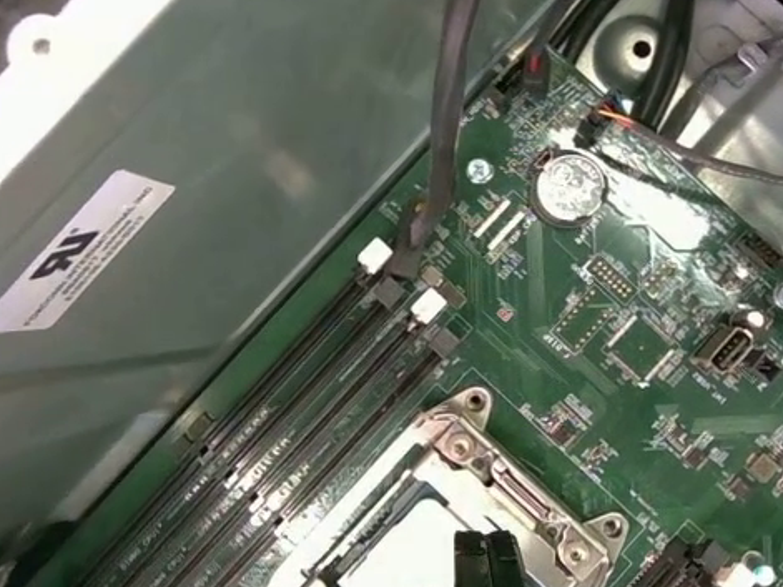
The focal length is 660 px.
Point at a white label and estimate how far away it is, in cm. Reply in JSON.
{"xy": [128, 198], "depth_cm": 9.3}
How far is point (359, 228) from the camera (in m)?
0.201
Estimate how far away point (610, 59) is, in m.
0.219
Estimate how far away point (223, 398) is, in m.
0.199
